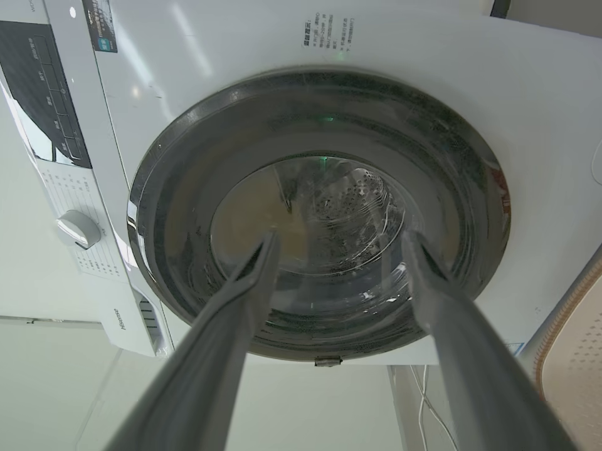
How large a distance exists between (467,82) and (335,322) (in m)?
0.42

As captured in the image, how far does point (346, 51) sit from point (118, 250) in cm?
42.4

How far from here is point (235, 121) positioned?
311 millimetres

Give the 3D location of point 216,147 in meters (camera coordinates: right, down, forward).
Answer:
(-0.087, -0.081, 0.331)

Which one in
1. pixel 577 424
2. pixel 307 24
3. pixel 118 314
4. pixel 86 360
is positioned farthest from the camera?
pixel 86 360

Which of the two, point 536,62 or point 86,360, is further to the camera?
point 86,360

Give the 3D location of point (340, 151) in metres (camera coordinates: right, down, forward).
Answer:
(0.042, -0.080, 0.331)

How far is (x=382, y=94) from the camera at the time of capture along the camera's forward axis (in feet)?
0.94

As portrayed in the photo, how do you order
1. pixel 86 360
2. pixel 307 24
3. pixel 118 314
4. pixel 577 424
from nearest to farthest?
pixel 307 24
pixel 577 424
pixel 118 314
pixel 86 360

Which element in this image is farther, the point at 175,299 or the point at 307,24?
the point at 175,299

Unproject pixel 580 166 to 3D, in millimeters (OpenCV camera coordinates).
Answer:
(377, -80, 369)

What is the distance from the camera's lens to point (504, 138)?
0.35 meters

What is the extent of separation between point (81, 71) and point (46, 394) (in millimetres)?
1488

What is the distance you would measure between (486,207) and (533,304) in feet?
1.01

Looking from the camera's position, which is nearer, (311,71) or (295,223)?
(311,71)

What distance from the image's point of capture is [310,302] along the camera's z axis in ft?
1.81

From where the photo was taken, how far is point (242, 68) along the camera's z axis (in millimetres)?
318

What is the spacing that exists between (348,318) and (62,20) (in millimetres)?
548

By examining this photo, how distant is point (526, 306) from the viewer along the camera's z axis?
20.68 inches

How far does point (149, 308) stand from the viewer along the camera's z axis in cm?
55.0

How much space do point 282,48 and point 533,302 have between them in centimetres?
58.8

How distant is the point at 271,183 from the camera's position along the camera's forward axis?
414 mm

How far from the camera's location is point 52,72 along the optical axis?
0.37 m
